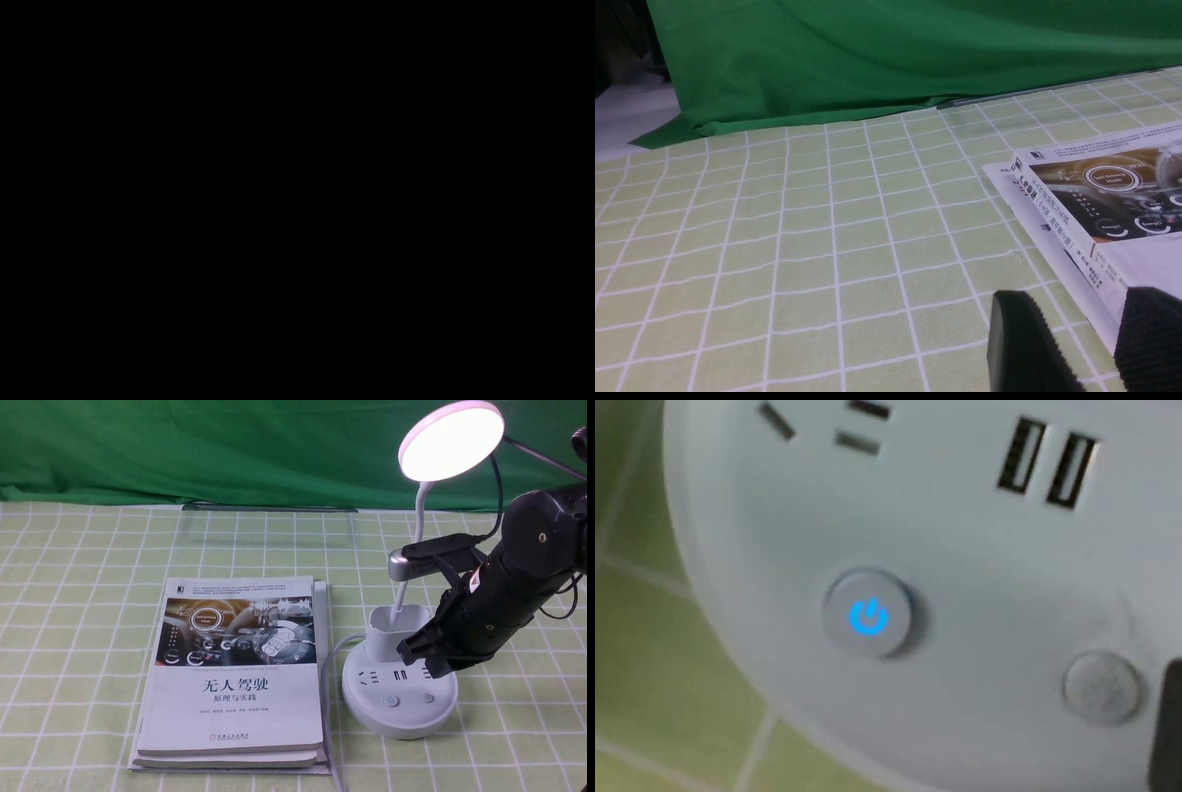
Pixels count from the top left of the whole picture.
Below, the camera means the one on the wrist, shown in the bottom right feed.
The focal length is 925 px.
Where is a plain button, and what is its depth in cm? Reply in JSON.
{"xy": [1101, 688], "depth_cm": 16.0}
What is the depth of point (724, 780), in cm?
20.4
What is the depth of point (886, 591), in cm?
15.9
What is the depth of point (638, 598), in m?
0.20
